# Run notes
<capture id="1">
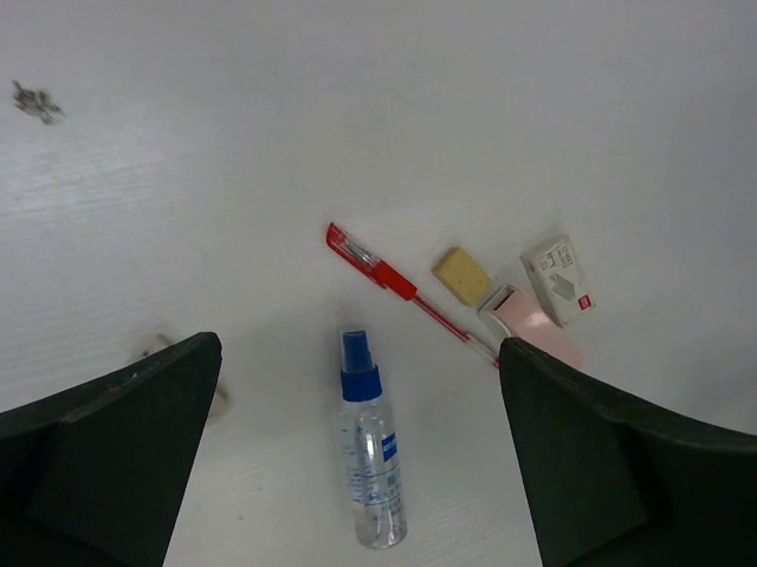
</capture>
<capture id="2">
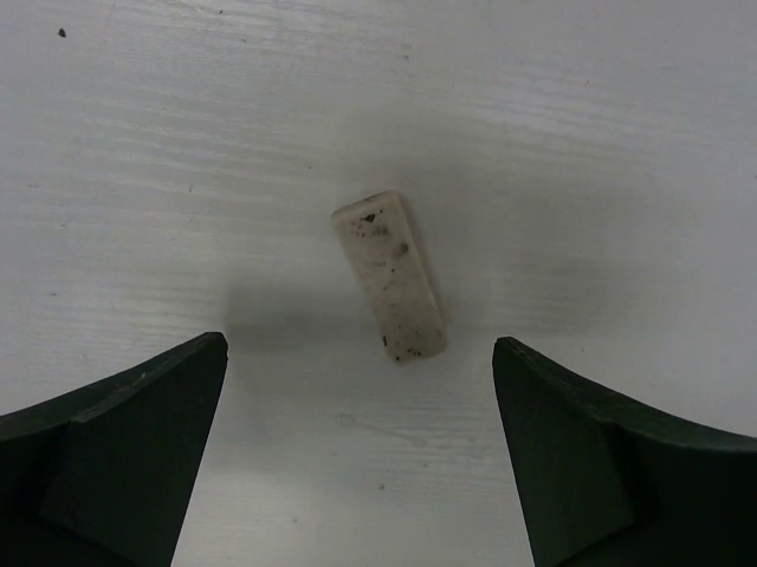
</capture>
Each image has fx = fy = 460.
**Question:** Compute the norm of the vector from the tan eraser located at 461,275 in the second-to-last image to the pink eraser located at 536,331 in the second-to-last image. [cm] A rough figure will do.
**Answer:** Approximately 6 centimeters.

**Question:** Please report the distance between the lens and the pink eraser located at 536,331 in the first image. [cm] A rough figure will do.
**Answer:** Roughly 28 centimeters.

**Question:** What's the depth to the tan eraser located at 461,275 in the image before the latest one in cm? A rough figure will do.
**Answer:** Roughly 28 centimeters from the viewpoint.

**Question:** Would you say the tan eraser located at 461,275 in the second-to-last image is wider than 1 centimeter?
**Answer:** Yes

